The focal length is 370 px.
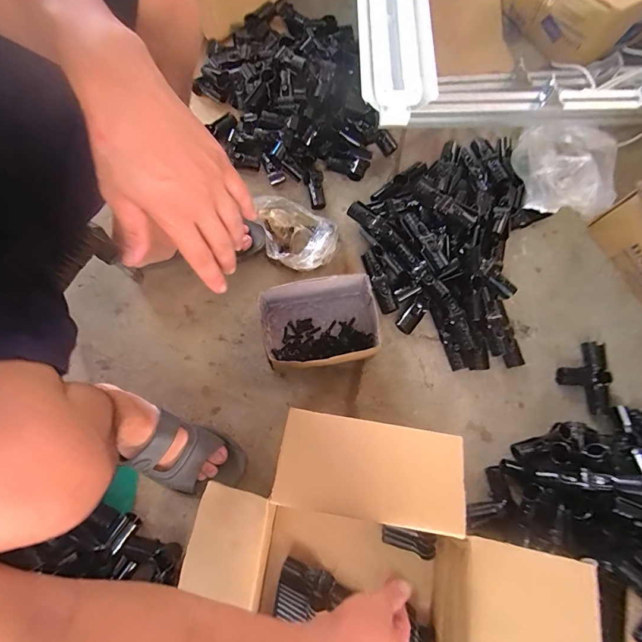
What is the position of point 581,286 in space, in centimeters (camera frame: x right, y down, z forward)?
(52.3, -7.0, 74.6)

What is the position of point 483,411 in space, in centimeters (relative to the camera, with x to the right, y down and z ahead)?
(29.8, 16.5, 68.0)

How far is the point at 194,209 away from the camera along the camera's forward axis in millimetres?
306

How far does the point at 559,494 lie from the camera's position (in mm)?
589

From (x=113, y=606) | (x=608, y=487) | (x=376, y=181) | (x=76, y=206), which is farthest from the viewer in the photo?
(x=376, y=181)

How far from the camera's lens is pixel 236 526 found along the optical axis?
523 mm

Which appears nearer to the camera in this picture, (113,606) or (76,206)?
(113,606)

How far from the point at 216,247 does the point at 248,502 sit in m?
0.374

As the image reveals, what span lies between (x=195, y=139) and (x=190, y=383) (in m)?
0.490

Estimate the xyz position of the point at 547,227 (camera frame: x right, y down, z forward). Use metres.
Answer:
(0.472, -0.194, 0.776)

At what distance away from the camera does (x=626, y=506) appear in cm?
54.0

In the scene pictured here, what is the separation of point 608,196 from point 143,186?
2.982 feet

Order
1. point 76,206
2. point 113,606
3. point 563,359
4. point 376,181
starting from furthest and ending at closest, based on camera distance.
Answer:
point 376,181, point 563,359, point 76,206, point 113,606

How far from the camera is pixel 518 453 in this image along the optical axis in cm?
64.8

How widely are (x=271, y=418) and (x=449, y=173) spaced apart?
599 mm

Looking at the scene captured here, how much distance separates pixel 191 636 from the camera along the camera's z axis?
284 mm

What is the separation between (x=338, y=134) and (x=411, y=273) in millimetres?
352

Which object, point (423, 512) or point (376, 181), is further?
point (376, 181)

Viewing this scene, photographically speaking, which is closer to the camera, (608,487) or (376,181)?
(608,487)

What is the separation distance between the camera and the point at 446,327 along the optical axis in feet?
2.269

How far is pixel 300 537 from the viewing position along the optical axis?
607mm

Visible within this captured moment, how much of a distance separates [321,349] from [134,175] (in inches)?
18.15

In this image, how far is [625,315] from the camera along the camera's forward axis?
28.63 inches
